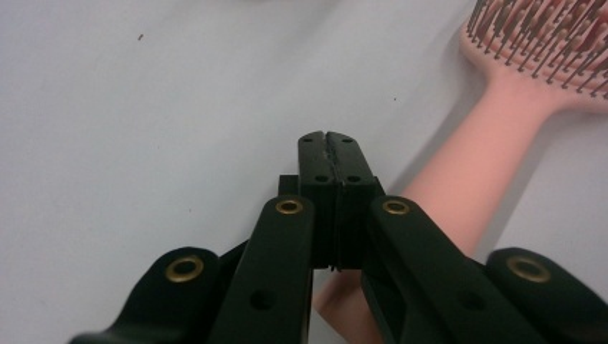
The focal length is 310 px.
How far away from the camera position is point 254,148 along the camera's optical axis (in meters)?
0.136

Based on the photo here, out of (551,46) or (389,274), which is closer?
(389,274)

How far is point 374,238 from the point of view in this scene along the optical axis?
0.073 m

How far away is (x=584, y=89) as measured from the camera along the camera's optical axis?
0.112m

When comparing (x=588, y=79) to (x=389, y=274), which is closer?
(x=389, y=274)

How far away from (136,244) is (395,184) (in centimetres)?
10.5

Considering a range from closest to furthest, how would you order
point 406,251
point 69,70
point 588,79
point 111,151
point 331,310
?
point 406,251
point 331,310
point 588,79
point 111,151
point 69,70

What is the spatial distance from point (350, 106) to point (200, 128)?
70 mm

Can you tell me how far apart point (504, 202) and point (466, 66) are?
0.213 feet

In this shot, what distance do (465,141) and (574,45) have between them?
6.4 cm

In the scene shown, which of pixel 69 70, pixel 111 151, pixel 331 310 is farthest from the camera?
pixel 69 70

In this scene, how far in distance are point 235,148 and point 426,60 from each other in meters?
0.096

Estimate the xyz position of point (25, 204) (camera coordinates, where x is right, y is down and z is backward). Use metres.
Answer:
(-0.125, 0.014, -0.139)

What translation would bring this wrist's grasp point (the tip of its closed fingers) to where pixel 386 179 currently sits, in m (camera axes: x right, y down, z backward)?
(0.022, 0.001, -0.010)

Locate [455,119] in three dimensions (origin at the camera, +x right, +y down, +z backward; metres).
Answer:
(0.063, -0.022, -0.129)

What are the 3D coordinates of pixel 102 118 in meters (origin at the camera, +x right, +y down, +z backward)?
(-0.101, -0.027, -0.155)

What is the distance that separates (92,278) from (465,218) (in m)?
0.135

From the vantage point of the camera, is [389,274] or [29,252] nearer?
[389,274]

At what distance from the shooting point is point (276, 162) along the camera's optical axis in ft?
0.431

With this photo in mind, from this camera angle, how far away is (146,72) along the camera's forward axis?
0.165 m

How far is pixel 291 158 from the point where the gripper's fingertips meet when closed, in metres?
0.026

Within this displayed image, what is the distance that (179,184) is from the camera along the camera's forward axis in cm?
13.3

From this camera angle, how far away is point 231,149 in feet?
0.449

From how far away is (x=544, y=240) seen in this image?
105 mm

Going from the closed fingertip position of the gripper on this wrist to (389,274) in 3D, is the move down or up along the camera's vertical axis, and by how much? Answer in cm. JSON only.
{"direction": "down", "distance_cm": 2.1}

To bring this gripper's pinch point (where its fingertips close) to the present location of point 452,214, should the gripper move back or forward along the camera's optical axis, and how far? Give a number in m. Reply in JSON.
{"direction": "back", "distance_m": 0.025}

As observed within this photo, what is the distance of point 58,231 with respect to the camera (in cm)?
13.1
